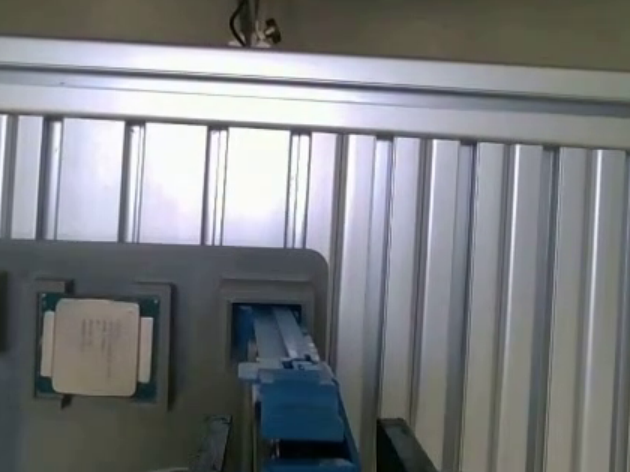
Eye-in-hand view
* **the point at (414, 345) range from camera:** 29 cm
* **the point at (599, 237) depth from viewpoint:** 29 cm
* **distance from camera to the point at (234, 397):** 27 cm
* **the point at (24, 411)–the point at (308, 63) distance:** 21 cm
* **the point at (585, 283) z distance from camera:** 29 cm
